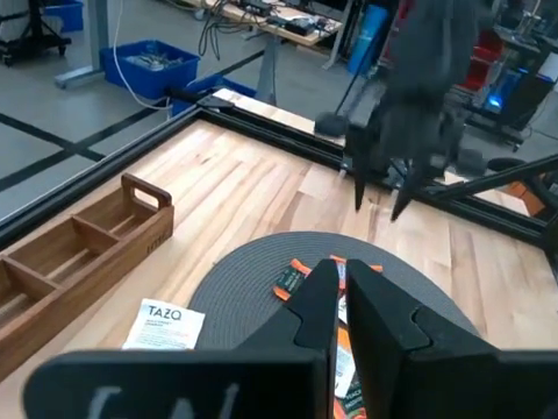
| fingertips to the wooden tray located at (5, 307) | 0.391 m |
